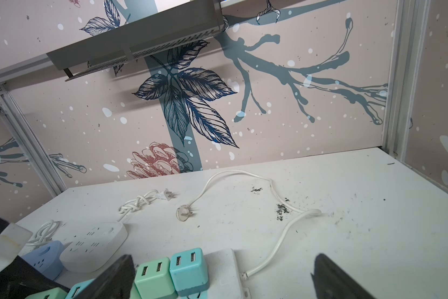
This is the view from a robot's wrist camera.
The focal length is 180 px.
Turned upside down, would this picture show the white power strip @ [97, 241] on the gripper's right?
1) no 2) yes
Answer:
2
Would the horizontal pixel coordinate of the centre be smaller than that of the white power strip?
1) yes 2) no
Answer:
2
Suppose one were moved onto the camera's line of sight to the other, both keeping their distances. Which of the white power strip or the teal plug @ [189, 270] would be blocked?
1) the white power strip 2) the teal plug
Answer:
1
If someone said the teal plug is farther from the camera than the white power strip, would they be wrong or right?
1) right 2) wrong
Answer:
2
